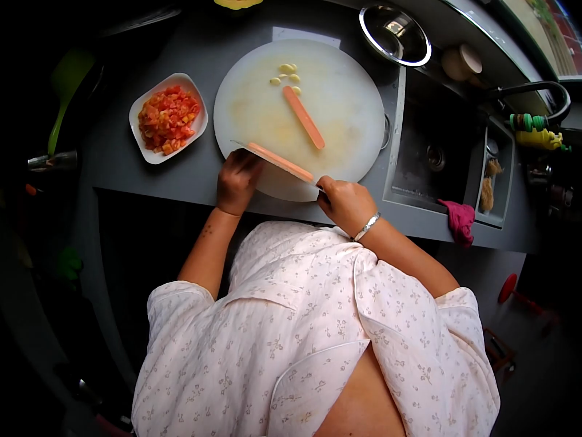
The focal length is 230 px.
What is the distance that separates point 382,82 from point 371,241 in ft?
1.322

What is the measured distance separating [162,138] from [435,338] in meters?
0.571

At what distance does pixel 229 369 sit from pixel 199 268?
0.237m

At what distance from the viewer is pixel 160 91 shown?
1.259ft

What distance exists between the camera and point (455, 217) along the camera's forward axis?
1.771ft

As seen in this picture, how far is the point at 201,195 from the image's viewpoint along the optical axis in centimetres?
48.7

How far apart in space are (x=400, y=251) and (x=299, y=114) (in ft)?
1.062

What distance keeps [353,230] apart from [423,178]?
587 millimetres

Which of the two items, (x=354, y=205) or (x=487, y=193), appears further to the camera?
(x=487, y=193)

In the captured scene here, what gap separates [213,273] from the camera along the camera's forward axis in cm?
37.5

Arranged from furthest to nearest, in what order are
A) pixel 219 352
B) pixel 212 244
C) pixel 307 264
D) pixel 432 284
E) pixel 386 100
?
pixel 386 100, pixel 212 244, pixel 432 284, pixel 307 264, pixel 219 352

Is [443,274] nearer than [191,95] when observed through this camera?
Yes

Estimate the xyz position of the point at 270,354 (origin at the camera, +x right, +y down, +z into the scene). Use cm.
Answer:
(-1.6, 11.0, 15.7)

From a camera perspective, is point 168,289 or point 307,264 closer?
point 307,264

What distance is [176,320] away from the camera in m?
0.243

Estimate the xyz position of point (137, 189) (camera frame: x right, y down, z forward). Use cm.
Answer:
(-37.9, -7.1, 45.9)

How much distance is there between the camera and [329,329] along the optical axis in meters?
0.173

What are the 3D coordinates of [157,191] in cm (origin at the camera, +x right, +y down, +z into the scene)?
(-32.3, -6.3, 47.0)

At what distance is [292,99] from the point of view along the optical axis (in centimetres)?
41.6

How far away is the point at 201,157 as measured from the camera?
1.512ft

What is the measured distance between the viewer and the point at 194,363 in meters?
0.164

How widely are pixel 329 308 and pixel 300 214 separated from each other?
16.36 inches

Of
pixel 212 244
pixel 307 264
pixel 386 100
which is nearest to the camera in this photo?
pixel 307 264
